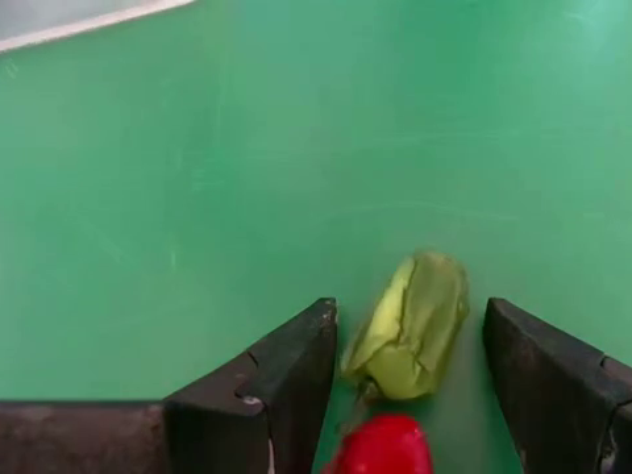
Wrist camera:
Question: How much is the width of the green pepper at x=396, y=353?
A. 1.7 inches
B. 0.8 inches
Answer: B

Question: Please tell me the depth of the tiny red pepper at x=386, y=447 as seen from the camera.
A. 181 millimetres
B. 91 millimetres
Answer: B

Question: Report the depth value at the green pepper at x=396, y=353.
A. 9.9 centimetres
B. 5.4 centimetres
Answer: A

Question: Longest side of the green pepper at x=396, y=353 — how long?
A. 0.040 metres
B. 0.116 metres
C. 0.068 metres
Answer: A

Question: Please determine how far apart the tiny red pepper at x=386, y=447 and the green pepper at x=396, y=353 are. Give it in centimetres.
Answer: 2.0 centimetres.

